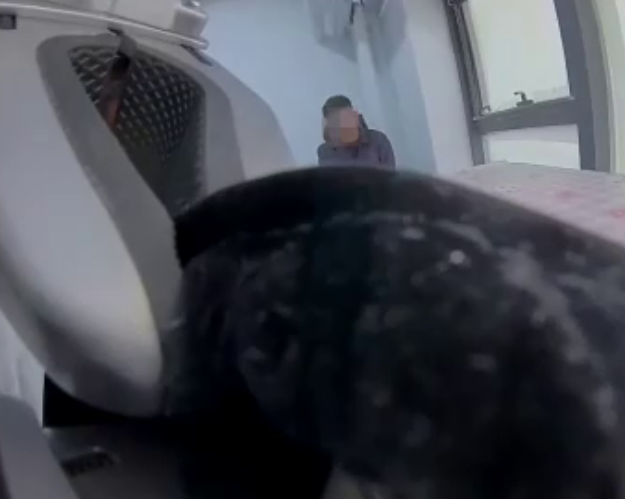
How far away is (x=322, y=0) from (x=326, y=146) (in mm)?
1112

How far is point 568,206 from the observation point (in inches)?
10.72

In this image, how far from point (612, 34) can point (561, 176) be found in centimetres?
66.2

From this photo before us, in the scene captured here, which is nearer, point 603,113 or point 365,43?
point 603,113

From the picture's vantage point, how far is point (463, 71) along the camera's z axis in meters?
1.317

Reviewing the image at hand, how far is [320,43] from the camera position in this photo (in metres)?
2.233

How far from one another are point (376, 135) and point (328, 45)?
4.216 feet

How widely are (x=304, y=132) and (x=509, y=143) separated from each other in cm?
178.9

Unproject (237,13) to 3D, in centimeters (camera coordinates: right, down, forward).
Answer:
(-84.2, -211.5, 221.9)

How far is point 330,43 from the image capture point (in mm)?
2223

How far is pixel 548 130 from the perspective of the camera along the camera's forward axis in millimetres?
837

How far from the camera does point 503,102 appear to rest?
1136 millimetres

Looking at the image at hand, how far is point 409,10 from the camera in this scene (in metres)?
1.285

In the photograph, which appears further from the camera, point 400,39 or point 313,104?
point 313,104

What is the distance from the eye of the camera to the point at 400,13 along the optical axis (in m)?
1.380

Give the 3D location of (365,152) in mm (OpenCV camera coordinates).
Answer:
(308, -612, 1683)

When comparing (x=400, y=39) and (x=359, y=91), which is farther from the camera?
(x=359, y=91)
